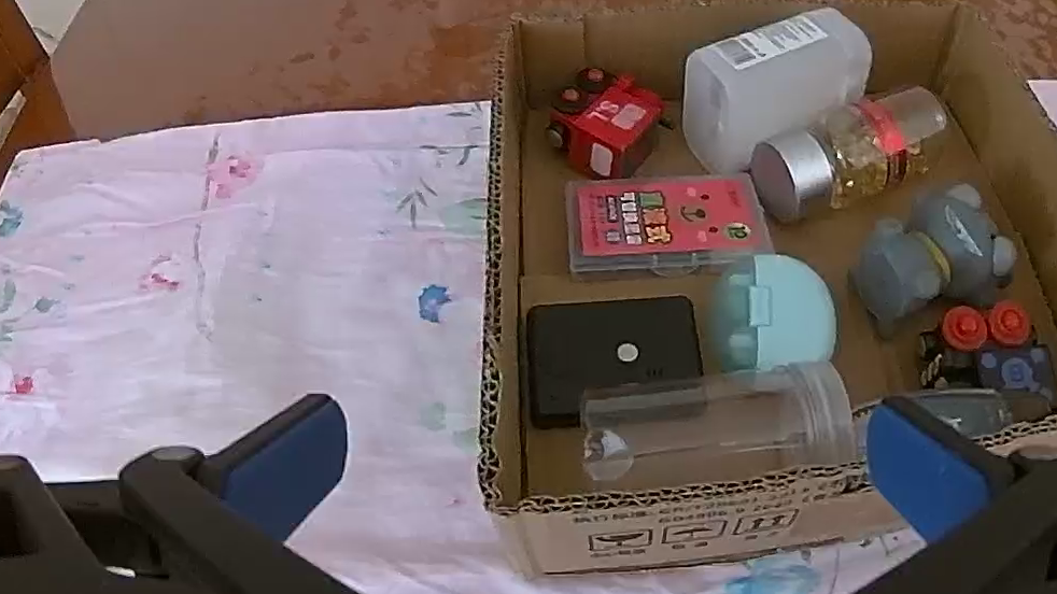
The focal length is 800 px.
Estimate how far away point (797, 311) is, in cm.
30.6
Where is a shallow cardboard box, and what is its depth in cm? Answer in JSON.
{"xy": [503, 286], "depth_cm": 28.6}
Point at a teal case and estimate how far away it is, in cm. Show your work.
Location: (774, 313)
Endpoints: (709, 321), (833, 301)
Size in the image = √((833 − 709)² + (321 − 301)²) = 126 px
True size ≈ 5.1 cm
Depth = focal length × true size / size in the image = 800 × 5.1 / 126 = 32.4 cm
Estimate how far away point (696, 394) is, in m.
0.26
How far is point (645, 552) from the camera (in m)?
0.26
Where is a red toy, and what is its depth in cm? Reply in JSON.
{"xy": [605, 126], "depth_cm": 36.8}
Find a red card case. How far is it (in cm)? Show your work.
Location: (666, 228)
Endpoints: (569, 229), (765, 222)
Size in the image = √((765 − 569)² + (229 − 222)²) = 196 px
True size ≈ 8.6 cm
Depth = focal length × true size / size in the image = 800 × 8.6 / 196 = 35.1 cm
